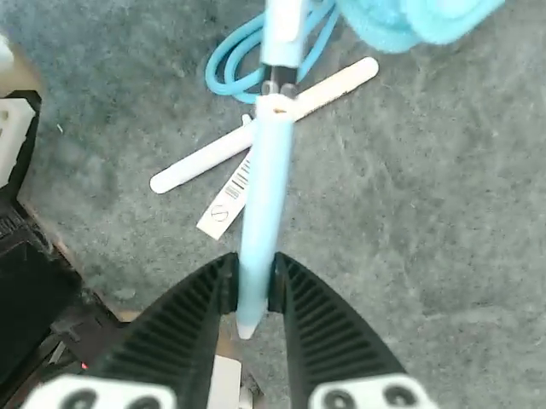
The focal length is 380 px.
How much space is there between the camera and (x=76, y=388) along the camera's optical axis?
0.235 ft

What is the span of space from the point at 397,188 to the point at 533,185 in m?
0.086

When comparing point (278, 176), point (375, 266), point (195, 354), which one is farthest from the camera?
point (375, 266)

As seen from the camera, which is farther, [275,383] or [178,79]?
[275,383]

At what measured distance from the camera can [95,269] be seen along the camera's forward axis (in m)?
0.243

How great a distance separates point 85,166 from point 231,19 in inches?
4.60

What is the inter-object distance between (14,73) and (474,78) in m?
0.254

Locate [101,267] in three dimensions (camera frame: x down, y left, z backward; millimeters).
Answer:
(39, 113, -242)

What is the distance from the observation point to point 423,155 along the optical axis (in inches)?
9.09

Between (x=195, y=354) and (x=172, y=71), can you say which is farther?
(x=172, y=71)

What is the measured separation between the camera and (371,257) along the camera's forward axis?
9.75 inches

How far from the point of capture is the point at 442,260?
25.1cm

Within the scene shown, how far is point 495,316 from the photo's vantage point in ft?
0.872

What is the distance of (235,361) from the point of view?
26.1 cm

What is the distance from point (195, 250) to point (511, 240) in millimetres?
203

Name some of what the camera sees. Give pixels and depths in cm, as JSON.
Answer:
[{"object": "pen", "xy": [269, 171], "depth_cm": 11.0}]

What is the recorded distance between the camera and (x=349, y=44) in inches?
8.30

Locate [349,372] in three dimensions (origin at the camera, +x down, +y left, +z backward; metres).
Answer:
(0.036, -0.014, -0.082)
